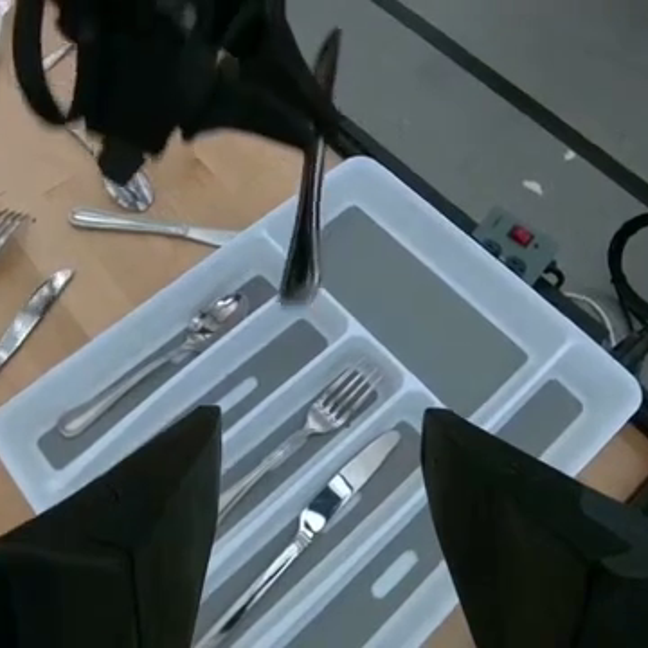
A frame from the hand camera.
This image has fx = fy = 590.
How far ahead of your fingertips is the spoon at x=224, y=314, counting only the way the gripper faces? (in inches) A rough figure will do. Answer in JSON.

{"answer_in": 14}

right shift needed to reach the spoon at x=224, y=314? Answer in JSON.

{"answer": false}

